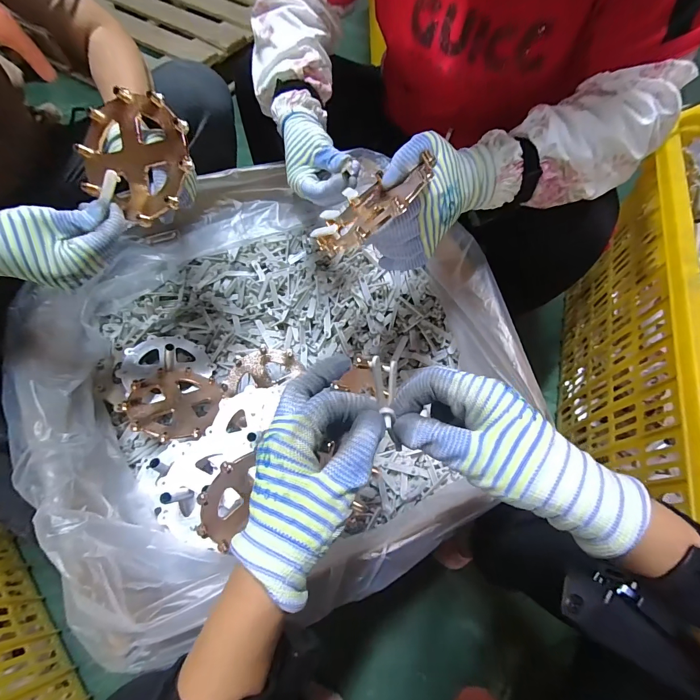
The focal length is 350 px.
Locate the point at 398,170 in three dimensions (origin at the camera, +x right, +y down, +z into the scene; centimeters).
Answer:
(4.8, -17.7, 34.6)

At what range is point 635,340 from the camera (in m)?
0.56

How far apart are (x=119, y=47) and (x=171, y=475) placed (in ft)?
1.97

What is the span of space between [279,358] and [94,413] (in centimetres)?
26.5

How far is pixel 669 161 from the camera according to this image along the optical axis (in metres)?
0.55

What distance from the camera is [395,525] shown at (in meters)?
0.37

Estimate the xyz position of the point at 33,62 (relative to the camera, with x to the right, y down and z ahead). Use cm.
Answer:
(-115.5, -104.9, 128.4)

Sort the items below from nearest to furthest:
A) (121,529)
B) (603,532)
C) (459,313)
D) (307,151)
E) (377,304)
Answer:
(603,532), (121,529), (307,151), (459,313), (377,304)

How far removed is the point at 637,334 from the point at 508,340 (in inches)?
11.28

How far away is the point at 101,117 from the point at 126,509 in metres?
0.45

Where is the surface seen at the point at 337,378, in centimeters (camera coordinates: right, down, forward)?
(-1.0, 2.1, 26.5)

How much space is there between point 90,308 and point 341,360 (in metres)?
0.52

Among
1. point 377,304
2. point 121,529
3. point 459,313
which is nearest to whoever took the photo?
point 121,529

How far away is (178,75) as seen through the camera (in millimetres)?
532

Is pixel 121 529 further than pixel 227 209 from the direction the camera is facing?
No

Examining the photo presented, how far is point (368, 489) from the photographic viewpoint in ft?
1.61

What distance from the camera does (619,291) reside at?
646 mm

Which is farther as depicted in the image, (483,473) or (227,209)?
(227,209)

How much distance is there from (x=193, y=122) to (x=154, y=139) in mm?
217

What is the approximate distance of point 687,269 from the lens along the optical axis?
0.46 meters

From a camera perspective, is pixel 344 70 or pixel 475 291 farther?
pixel 344 70

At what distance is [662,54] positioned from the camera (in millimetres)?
368

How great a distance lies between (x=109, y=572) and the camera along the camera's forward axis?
12.45 inches
